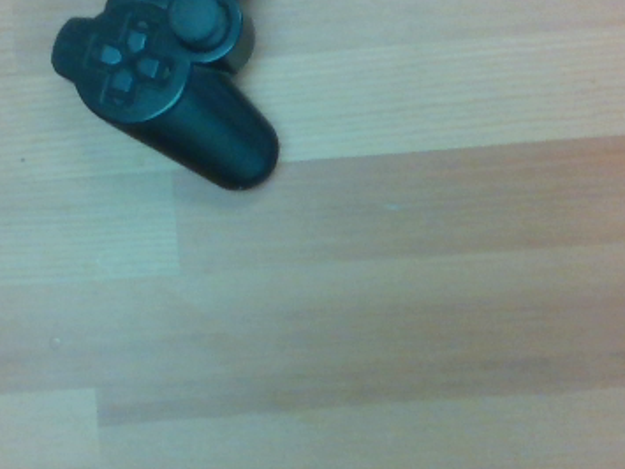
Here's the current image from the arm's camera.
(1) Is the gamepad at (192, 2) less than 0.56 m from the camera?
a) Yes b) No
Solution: a
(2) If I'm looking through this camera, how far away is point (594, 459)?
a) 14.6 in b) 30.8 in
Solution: a
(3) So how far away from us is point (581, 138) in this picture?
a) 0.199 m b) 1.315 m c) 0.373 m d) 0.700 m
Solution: c
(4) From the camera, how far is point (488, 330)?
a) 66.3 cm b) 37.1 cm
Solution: b
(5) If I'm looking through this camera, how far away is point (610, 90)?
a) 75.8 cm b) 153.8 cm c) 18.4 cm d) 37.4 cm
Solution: d
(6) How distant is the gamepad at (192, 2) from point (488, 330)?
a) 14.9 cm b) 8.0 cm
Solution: a
